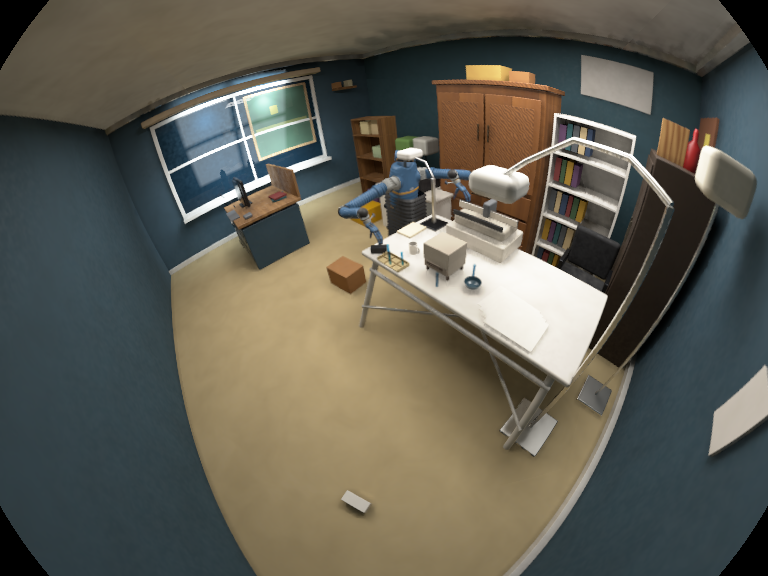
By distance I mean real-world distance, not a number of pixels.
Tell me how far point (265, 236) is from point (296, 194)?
0.720 meters

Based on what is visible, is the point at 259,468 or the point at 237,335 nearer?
the point at 259,468

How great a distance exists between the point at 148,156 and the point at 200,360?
3.497m

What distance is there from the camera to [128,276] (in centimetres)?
201.3

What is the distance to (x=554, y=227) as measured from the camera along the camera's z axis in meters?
2.355

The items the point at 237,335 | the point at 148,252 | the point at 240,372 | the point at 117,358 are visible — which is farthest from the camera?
the point at 148,252

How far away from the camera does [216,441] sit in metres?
1.708

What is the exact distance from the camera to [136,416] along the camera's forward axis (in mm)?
1106

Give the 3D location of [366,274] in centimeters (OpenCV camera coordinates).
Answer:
(-21.0, -16.2, 318.4)

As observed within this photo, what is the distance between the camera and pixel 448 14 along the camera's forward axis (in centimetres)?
181.2

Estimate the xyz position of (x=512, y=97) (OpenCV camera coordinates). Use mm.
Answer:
(1188, -1761, 1817)

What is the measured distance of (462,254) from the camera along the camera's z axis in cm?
174.2

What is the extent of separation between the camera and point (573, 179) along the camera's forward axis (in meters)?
1.922

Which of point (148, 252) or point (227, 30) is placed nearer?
point (227, 30)

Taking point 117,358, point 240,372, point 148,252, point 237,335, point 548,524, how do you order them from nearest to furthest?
point 548,524
point 117,358
point 240,372
point 237,335
point 148,252

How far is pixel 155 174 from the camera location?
9.820 ft

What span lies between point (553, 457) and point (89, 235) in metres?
4.297

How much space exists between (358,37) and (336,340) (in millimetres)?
4270

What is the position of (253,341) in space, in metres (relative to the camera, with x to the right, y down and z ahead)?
(-1.384, 0.567, 2.553)

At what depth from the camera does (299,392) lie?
2.076m

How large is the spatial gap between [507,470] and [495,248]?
5.290 ft

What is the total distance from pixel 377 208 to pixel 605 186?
319.5 cm

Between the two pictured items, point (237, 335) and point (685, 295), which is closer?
point (685, 295)
